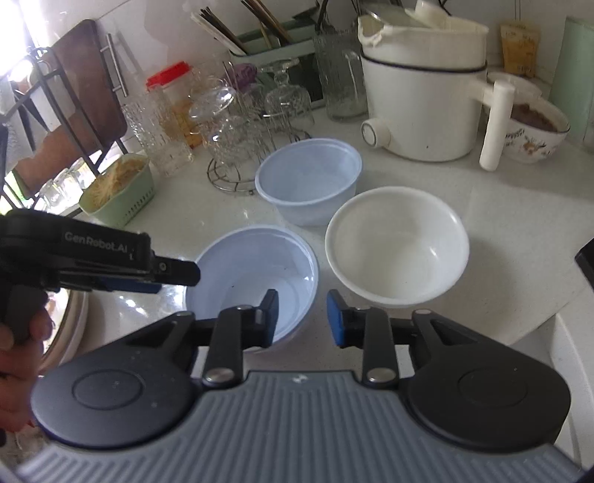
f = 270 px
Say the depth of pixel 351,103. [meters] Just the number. 0.405
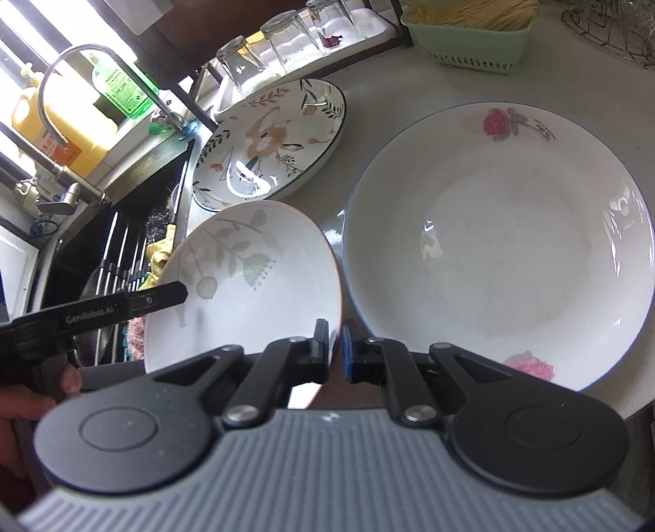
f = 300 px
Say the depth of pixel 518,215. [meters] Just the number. 0.172
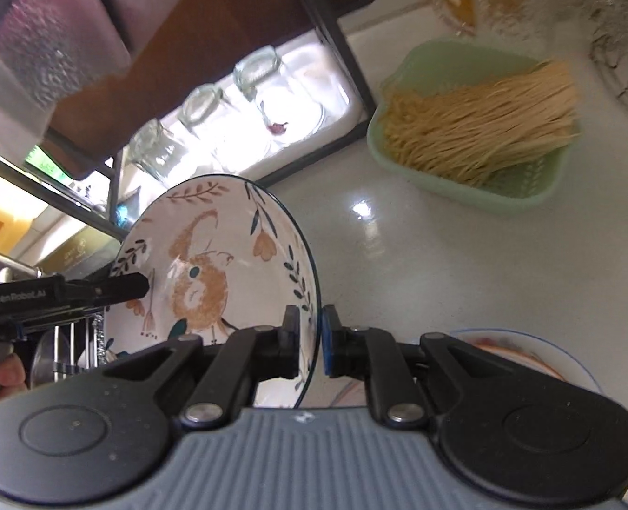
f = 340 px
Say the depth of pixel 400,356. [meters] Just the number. 0.080
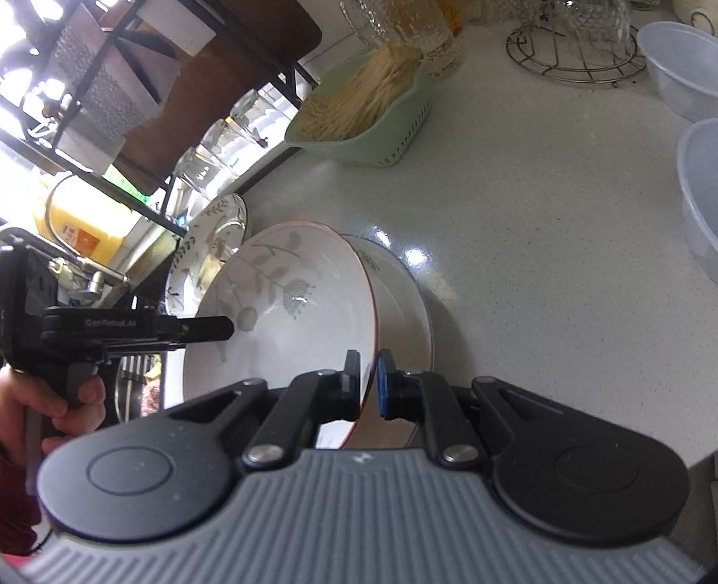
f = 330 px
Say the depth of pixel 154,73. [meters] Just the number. 0.284
